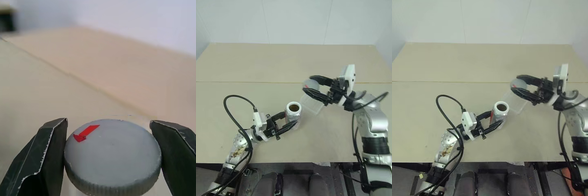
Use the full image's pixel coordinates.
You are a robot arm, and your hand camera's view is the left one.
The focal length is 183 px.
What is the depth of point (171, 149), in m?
0.079
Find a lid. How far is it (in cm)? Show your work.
Pixel: (112, 157)
Edge pixels: (64, 159), (161, 159)
Apparent size = 161 - 64 = 97 px
Real size ~ 4.3 cm
Distance = focal length * real size / apparent size = 183 * 4.3 / 97 = 8.1 cm
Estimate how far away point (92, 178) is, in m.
0.071
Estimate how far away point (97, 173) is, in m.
0.073
